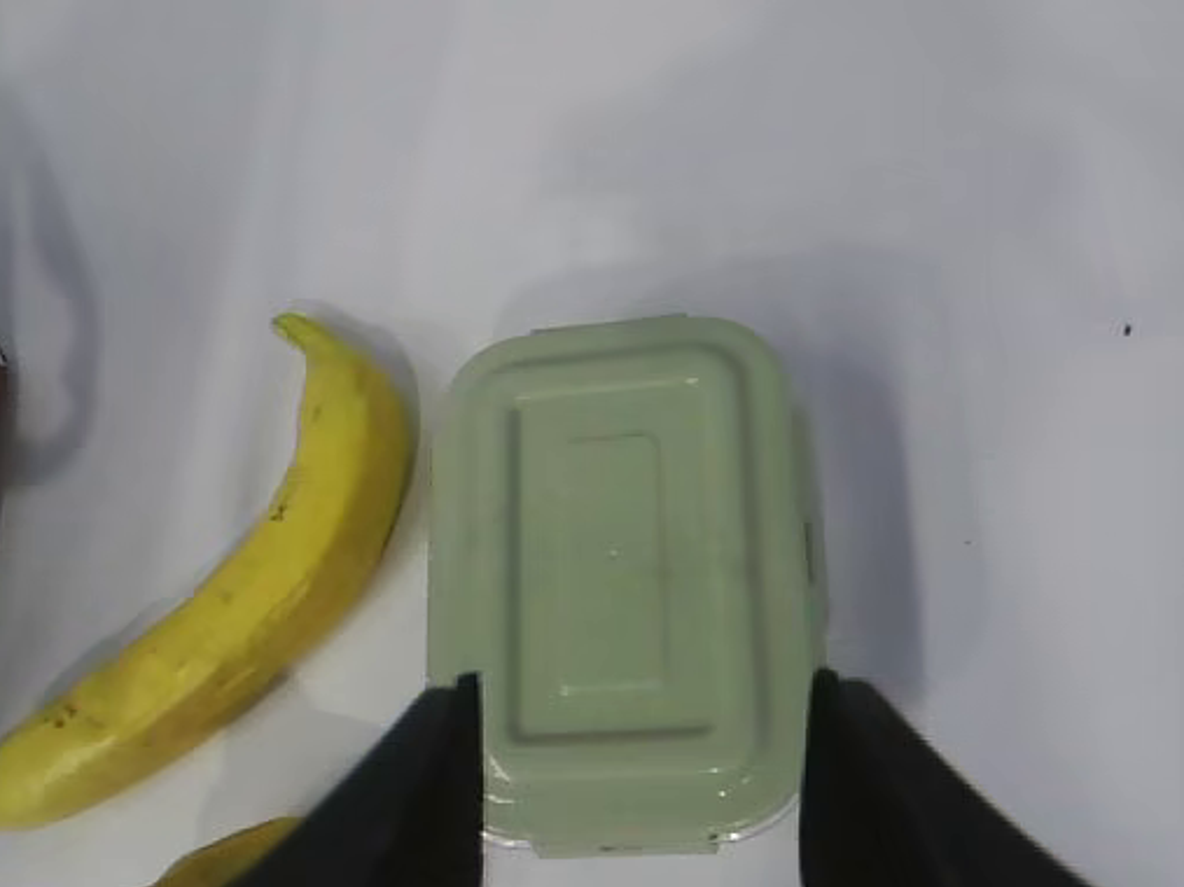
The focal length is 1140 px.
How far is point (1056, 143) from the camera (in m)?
0.38
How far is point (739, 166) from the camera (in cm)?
40.2
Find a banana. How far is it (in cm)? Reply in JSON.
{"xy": [223, 631], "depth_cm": 34.6}
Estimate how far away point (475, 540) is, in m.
0.31
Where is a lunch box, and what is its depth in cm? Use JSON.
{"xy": [615, 575], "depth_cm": 30.4}
